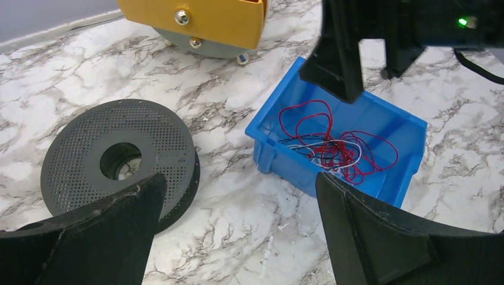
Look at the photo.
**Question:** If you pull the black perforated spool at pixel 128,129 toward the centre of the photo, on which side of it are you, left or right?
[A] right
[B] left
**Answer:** A

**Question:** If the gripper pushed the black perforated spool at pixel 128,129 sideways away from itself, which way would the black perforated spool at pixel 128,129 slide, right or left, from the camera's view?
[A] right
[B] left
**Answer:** B

